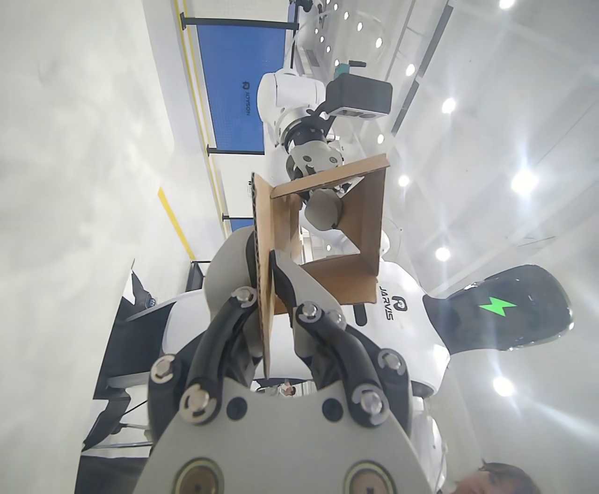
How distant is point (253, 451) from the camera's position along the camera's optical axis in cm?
5.0

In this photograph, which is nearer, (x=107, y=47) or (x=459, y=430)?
(x=107, y=47)

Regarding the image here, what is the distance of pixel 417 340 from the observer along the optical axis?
1.388 feet

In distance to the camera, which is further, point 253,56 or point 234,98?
point 234,98

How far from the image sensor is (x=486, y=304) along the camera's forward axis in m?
0.46

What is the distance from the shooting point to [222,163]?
3399 mm

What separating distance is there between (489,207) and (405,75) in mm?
3171

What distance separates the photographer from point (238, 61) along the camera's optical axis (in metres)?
2.36

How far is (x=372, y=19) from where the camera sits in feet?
15.29

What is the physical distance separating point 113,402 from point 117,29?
3.177 ft

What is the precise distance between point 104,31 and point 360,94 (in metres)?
0.38

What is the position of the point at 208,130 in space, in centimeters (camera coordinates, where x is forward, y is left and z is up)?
(296.6, 104.9, 162.9)

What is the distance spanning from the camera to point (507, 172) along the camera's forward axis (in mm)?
3205

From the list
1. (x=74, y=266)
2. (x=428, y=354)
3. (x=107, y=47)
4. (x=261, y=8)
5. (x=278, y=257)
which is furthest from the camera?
(x=261, y=8)

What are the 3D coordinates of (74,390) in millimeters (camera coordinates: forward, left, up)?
(262, 270, -178)

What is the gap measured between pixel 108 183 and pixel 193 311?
33.7 centimetres

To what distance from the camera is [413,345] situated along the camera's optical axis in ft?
1.37

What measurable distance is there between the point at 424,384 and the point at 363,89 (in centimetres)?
49.2

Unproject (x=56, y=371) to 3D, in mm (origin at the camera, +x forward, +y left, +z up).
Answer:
(236, 266, -139)

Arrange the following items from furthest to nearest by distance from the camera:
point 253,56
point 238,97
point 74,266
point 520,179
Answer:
point 520,179 > point 238,97 > point 253,56 > point 74,266

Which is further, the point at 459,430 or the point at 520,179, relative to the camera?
the point at 459,430

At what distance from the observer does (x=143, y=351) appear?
0.69 meters

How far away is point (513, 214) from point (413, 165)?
214.3 centimetres
